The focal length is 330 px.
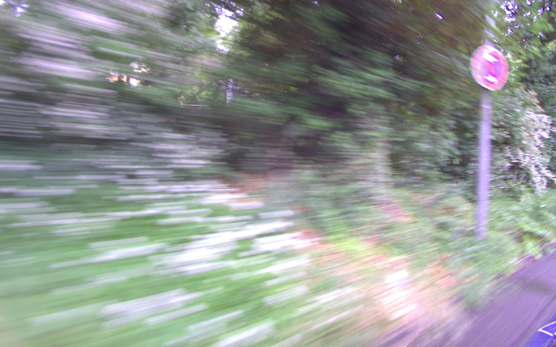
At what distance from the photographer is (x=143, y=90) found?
3.31 meters

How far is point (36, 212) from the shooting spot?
290cm

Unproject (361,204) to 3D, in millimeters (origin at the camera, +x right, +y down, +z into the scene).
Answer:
(1166, 416, 4495)

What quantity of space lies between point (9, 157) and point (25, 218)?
0.53 metres

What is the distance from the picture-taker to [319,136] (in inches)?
196

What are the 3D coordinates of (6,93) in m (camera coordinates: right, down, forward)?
(-2.70, -0.77, 3.32)

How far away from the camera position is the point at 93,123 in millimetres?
3648

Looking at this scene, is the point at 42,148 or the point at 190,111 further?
the point at 190,111

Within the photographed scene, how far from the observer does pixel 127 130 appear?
3.73 meters

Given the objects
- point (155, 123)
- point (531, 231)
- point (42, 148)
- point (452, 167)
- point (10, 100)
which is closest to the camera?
point (10, 100)

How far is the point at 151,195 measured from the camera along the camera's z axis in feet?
10.3

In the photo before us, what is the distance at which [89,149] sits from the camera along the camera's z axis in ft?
12.7

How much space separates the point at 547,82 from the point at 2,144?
18273mm

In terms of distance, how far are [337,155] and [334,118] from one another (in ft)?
1.93

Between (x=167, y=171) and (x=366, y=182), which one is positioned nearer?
(x=167, y=171)

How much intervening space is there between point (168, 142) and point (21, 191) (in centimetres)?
139

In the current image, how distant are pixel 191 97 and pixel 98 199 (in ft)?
6.22

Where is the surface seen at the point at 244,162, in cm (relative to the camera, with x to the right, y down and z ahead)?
(-54, -17, 530)

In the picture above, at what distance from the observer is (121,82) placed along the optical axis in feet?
13.2

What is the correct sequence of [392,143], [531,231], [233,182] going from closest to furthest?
[233,182], [392,143], [531,231]

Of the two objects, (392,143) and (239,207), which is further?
(392,143)

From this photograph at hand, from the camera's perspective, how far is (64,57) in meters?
3.43

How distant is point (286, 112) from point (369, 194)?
1615 mm
